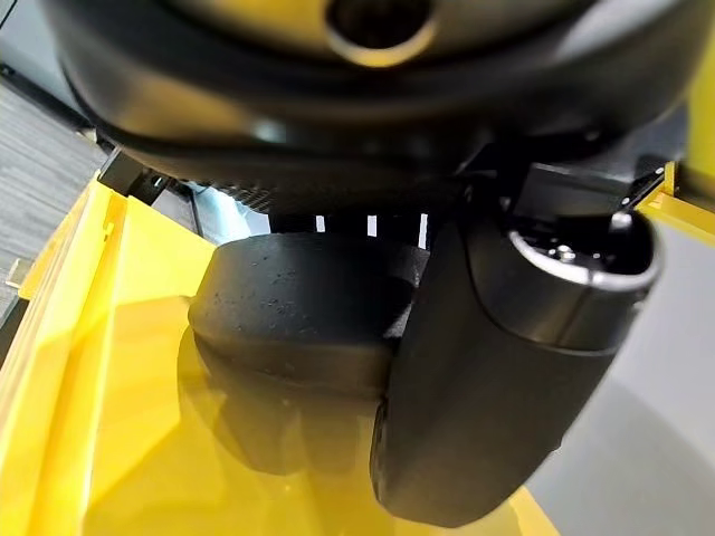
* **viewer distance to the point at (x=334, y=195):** 7.4 cm
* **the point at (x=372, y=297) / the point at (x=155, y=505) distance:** 6.8 cm
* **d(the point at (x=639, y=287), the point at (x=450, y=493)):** 6.4 cm
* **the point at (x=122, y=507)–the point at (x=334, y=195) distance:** 8.0 cm
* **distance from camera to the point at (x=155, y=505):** 7.6 cm
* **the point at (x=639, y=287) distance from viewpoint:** 5.1 cm
